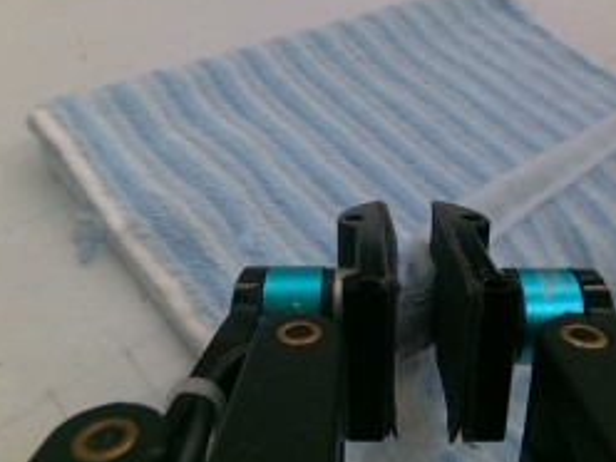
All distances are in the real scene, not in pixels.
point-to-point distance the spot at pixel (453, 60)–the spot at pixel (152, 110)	15.7 centimeters
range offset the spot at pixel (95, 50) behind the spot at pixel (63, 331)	8.2 centimeters
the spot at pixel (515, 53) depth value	29.0 centimeters
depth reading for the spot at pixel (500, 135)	23.8 centimeters
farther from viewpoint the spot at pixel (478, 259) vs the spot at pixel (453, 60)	the spot at pixel (453, 60)
